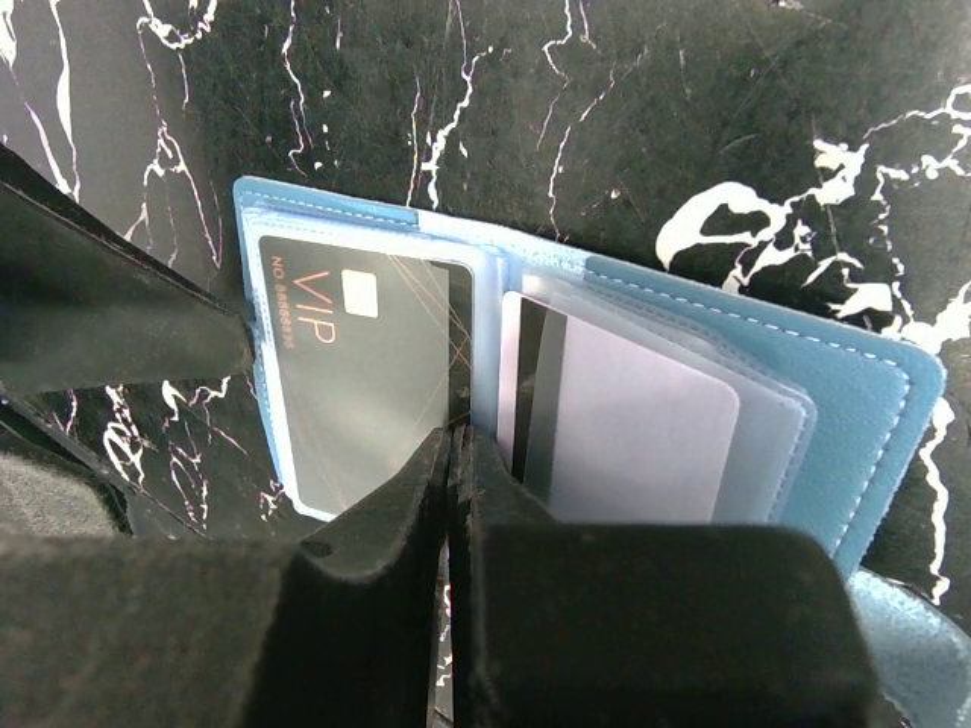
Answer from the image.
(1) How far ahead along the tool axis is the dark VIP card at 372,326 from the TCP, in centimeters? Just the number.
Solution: 1.4
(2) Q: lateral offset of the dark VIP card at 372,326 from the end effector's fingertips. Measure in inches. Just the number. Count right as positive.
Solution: -0.7
